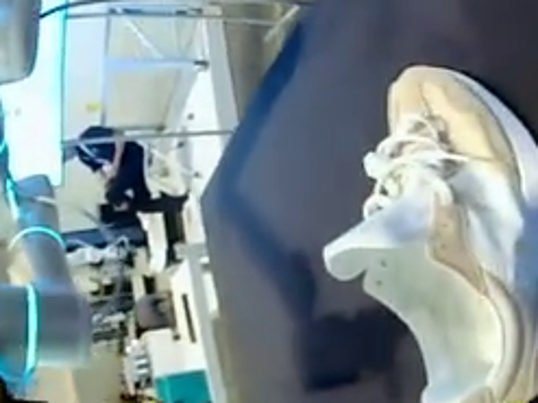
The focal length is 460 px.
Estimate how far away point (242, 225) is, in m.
0.91
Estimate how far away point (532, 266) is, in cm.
29.0
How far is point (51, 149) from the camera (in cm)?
180.9
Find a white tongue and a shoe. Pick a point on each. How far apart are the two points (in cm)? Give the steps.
White tongue: at (397, 225), depth ≈ 27.5 cm
Shoe: at (447, 249), depth ≈ 27.7 cm
Difference across the image ≈ 3.5 cm
Depth difference = 27.7 - 27.5 = 0.2 cm
Straight-line distance = √(difference across the image² + depth difference²) = √(3.5² + 0.2²) = 3.5 cm
